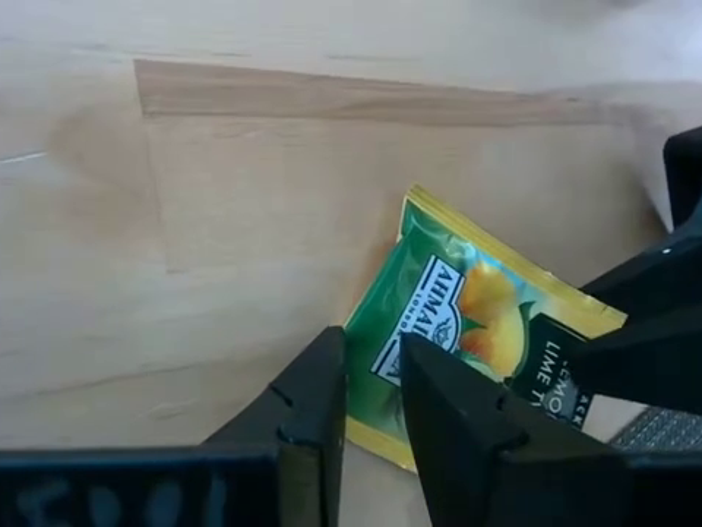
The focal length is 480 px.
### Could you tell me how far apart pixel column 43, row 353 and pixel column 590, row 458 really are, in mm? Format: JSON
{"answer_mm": 83}

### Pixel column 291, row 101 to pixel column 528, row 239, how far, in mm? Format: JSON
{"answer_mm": 90}

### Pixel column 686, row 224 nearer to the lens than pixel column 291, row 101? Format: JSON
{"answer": false}

